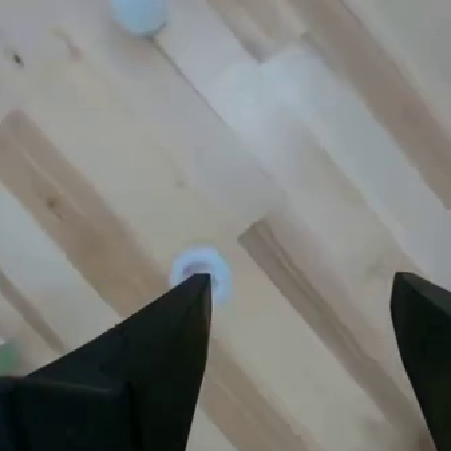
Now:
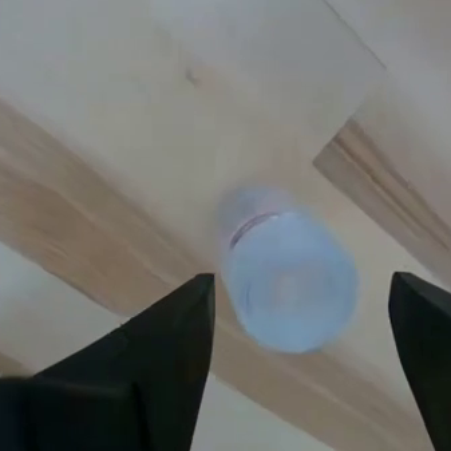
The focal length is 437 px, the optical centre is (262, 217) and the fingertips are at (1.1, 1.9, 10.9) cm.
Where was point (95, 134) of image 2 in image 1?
[127, 206]
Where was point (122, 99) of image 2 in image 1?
[144, 190]
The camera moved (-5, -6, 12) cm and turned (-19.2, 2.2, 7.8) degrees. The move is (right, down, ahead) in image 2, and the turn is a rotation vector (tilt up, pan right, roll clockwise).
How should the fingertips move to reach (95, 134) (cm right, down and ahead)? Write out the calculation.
In image 1: (127, 206)
Lens distortion: small
With the camera's turn undone = (127, 206) rotated by (19.2, -2.2, -7.8) degrees = (89, 74)
Disparity in y = 74 - 134 = -60 px
Pixels from centre = 74 - 217 = -143 px
Depth = (focal length * move down - pixels from centre * move ahead) / disparity = (437 * (-6) - (-143) * 12) / (-60) = (-2622 - (-1716)) / (-60) = -906 / (-60) = 15.1 cm
Right of the camera = (x - centre x) * depth / focal length = (95 - 262) * 15.1 / 437 = -5.8 cm
Down from the camera = (y - centre y) * depth / focal length = (134 - 217) * 15.1 / 437 = -2.9 cm
Offset = (right, down, depth) - fingertips = (-5.8, -2.9, 15.1) - (1.1, 1.9, 10.9) = (-6.9, -4.8, 4.2) cm
If I closed now, would that point be between the fingertips? no
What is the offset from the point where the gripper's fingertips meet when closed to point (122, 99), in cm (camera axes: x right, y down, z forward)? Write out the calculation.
In image 1: (144, 190)
Lens distortion: small
With the camera's turn undone = (144, 190) rotated by (19.2, -2.2, -7.8) degrees = (103, 53)
Disparity in y = 53 - 99 = -46 px
Pixels from centre = 53 - 217 = -164 px
Depth = (focal length * move down - pixels from centre * move ahead) / disparity = (437 * (-6) - (-164) * 12) / (-46) = (-2622 - (-1968)) / (-46) = -654 / (-46) = 14.2 cm
Right of the camera = (x - centre x) * depth / focal length = (122 - 262) * 14.2 / 437 = -4.5 cm
Down from the camera = (y - centre y) * depth / focal length = (99 - 217) * 14.2 / 437 = -3.8 cm
Offset = (right, down, depth) - fingertips = (-4.5, -3.8, 14.2) - (1.1, 1.9, 10.9) = (-5.6, -5.7, 3.3) cm
If I closed now, would that point be between the fingertips? no
